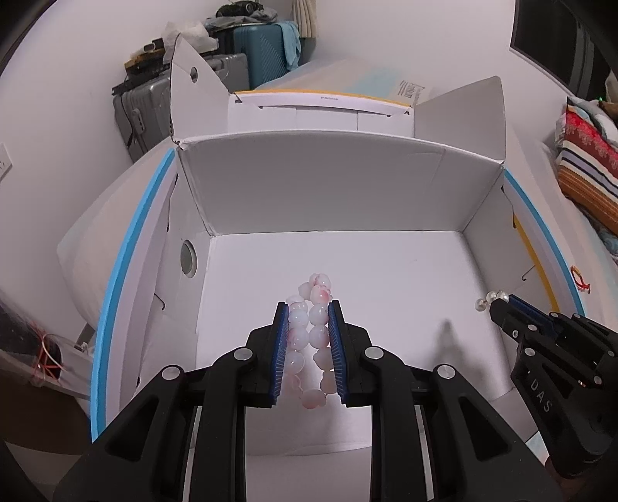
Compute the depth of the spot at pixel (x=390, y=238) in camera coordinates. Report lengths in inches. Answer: The depth is 10.3 in.
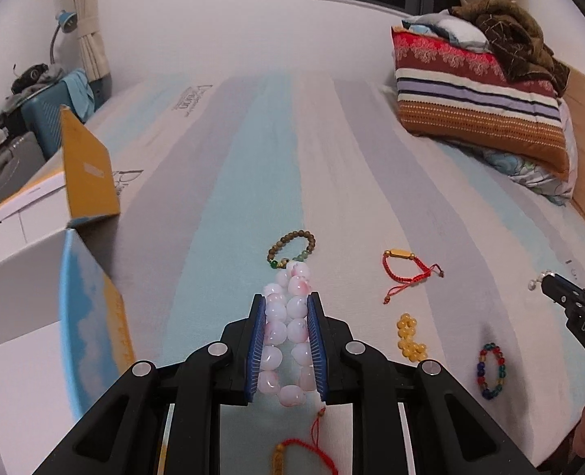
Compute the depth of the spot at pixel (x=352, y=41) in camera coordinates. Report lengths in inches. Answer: The depth is 31.5 in.
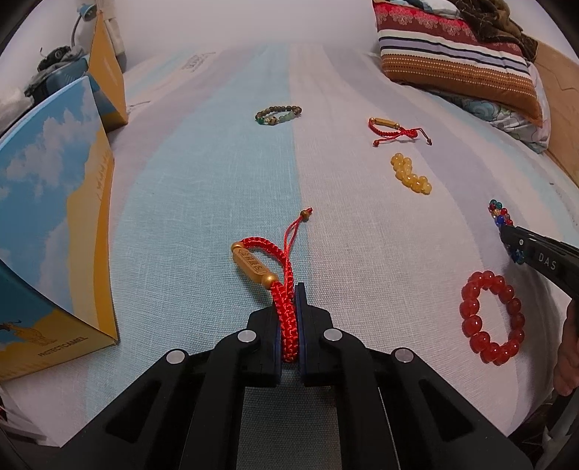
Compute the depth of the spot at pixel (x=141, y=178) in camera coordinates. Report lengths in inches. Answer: The depth is 7.1 in.
